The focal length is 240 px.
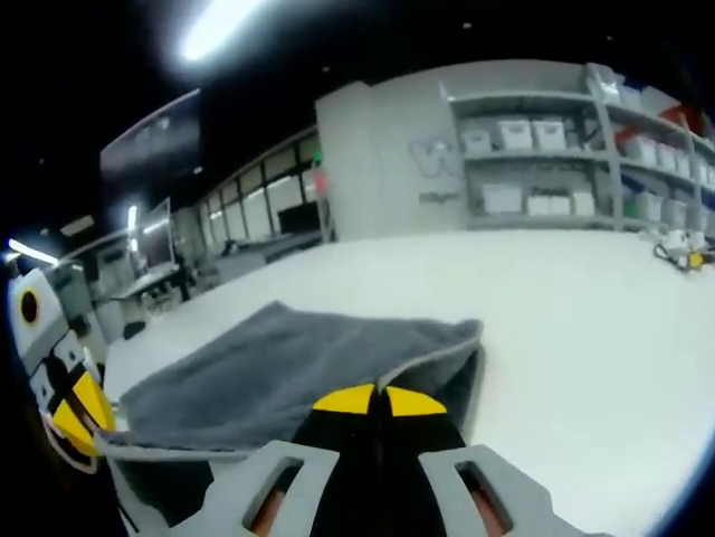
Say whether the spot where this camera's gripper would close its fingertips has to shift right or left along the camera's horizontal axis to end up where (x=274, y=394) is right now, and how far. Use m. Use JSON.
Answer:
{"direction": "left", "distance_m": 0.109}

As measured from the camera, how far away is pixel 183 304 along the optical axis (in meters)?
0.60

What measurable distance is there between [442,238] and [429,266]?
388mm

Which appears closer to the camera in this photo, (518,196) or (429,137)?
(518,196)

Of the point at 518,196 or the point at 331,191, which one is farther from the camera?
the point at 331,191

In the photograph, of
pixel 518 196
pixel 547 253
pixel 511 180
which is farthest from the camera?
pixel 511 180

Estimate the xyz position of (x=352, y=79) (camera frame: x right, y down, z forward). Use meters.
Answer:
(-0.261, -2.521, 2.214)

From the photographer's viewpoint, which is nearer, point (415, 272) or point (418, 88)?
point (415, 272)

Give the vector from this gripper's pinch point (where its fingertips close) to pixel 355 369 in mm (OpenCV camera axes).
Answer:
(-28, 33, 90)

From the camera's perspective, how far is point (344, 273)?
619mm

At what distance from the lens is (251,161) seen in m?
3.78

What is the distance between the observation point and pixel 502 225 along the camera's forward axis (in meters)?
2.03

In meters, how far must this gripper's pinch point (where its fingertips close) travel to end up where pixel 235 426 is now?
0.15

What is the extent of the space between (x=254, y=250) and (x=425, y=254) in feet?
7.12

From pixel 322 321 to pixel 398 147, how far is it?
2.73 metres

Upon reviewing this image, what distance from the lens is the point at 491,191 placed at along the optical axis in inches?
75.09

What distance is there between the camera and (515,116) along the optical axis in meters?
1.74

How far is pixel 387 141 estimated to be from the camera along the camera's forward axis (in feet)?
8.24

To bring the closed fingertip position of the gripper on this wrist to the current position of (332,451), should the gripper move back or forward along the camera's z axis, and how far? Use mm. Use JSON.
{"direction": "back", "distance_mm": 71}

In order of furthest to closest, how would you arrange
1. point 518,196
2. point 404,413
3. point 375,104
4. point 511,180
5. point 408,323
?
1. point 375,104
2. point 511,180
3. point 518,196
4. point 408,323
5. point 404,413

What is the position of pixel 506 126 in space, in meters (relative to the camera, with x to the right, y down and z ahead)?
(1.090, -1.237, 1.411)

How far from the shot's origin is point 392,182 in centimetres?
266.8

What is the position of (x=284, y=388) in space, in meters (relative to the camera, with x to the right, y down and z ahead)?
(-0.088, 0.109, 0.206)

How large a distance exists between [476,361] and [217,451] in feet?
0.80

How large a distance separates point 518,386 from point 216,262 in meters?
3.12

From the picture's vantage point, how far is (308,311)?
40.6cm

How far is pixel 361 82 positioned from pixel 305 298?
304.4 centimetres
